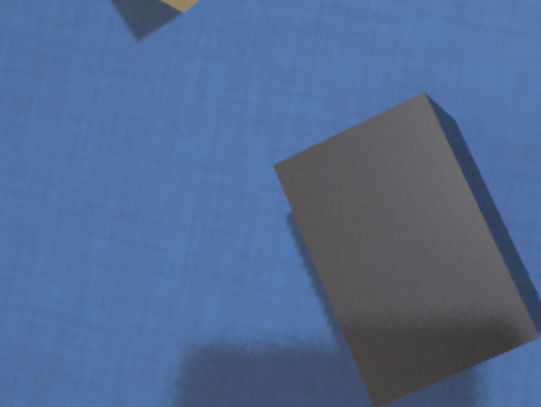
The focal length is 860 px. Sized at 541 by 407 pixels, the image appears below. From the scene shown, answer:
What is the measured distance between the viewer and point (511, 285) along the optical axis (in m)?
0.144

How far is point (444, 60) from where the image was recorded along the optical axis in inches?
7.67

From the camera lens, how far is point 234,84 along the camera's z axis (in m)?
0.211

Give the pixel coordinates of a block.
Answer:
[409,249]

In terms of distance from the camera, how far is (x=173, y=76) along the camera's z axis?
21.7cm

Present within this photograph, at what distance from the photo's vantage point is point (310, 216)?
0.155 metres
